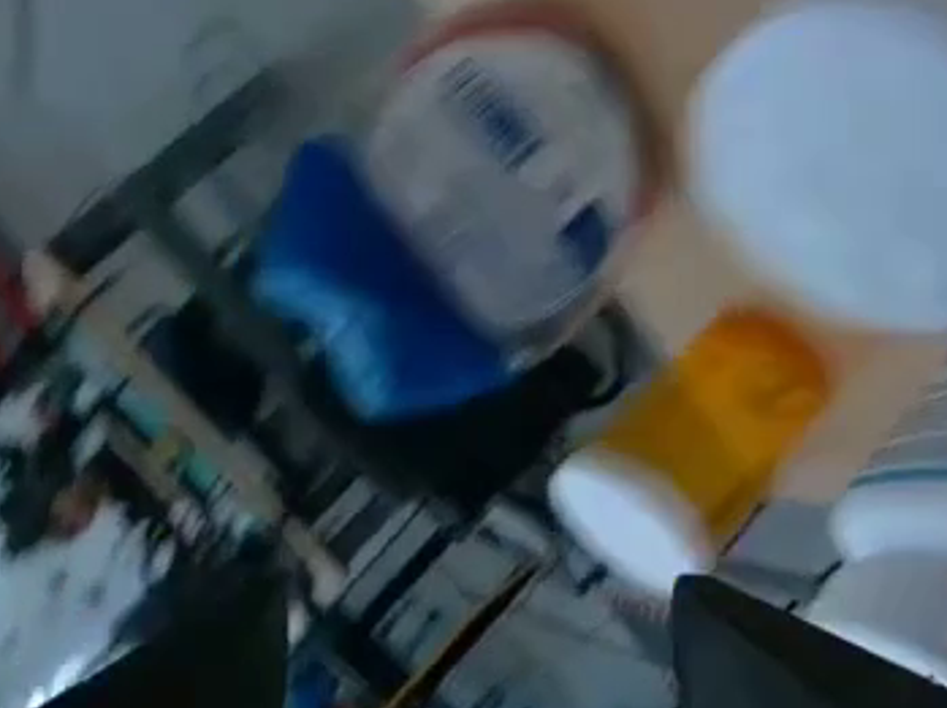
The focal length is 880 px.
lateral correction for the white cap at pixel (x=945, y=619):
right
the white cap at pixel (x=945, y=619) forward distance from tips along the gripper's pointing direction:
2 cm
